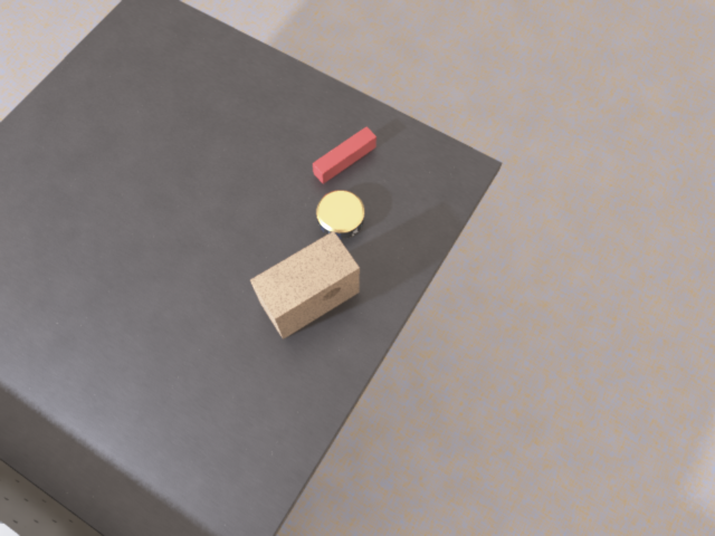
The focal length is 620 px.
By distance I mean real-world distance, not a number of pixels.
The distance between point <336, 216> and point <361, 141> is 16.1 cm.
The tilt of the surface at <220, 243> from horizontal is 0 deg.
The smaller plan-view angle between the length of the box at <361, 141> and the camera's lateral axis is 39 deg.
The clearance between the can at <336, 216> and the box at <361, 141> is 3.8 cm.
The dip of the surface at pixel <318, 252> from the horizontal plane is 0 deg.
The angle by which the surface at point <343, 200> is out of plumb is 90 deg.
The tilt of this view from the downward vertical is 22 deg.
